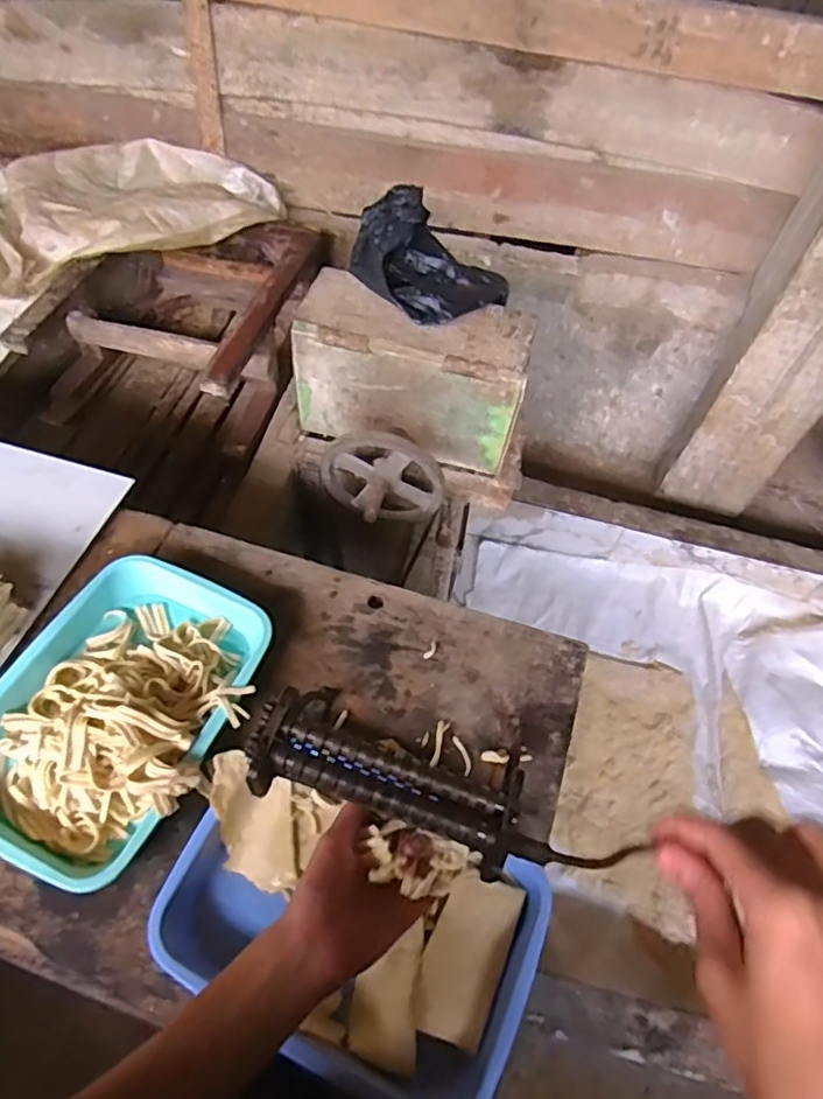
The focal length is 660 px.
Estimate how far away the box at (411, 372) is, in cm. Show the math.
Edge pixels: (290, 345), (523, 398)
Actual span ≈ 37.8 cm
Apparent span = √((523 - 290)² + (398 - 345)²) = 239 px
Distance = focal length × actual span / apparent span = 660 × 37.8 / 239 = 104.4 cm
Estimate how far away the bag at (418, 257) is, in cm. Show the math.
Edge pixels: (392, 186), (503, 306)
Actual span ≈ 24.1 cm
Apparent span = √((503 - 392)² + (306 - 186)²) = 163 px
Distance = focal length × actual span / apparent span = 660 × 24.1 / 163 = 97.6 cm
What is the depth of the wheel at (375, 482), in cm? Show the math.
Edge pixels: (320, 478), (444, 478)
Actual span ≈ 19.1 cm
Apparent span = 444 - 320 = 124 px
Distance = focal length × actual span / apparent span = 660 × 19.1 / 124 = 101.7 cm
